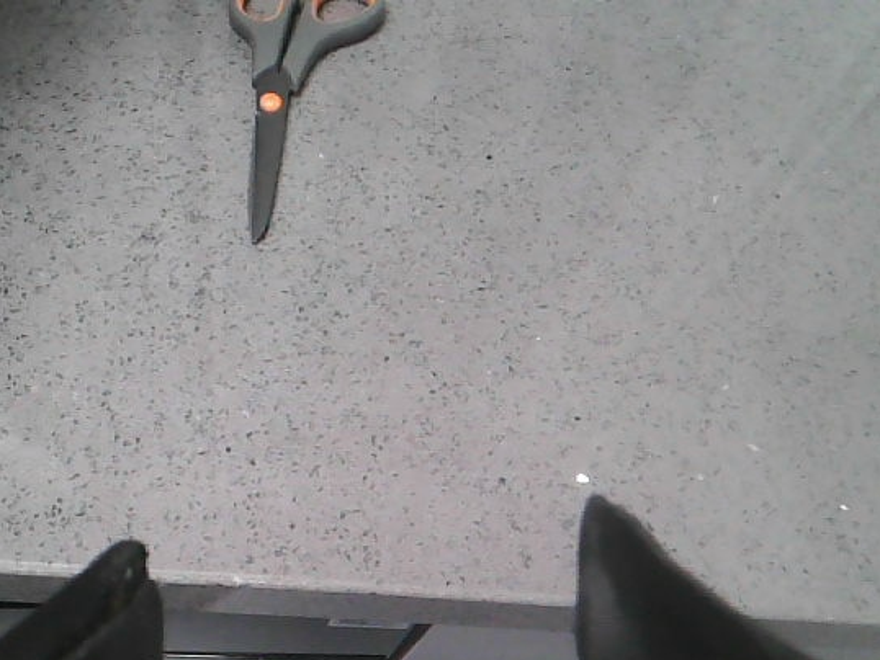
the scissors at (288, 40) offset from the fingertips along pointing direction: 34.6 centimeters
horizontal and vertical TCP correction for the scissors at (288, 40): left by 4.1 centimeters, then up by 8.5 centimeters
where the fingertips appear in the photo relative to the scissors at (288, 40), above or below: below
